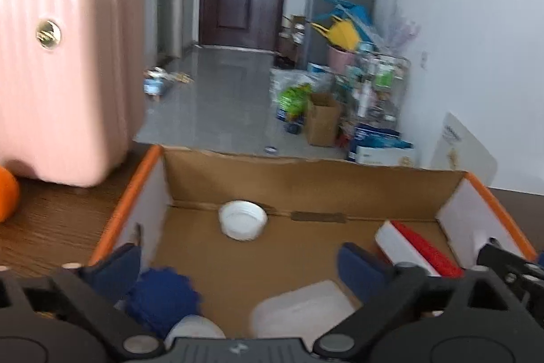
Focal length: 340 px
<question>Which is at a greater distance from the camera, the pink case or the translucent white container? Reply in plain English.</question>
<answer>Of the pink case and the translucent white container, the one farther from the camera is the pink case.</answer>
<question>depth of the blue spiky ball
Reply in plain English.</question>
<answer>The distance from the camera to the blue spiky ball is 20.4 cm.</answer>
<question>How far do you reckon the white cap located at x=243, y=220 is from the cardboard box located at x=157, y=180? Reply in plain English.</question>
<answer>In the real scene, the white cap and the cardboard box are separated by 8.6 cm, point to point.</answer>
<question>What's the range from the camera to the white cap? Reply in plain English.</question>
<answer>In this image, the depth of the white cap is roughly 30.4 cm.</answer>
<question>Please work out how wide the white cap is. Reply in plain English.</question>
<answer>The physical width of the white cap comes out to 4.4 cm.</answer>
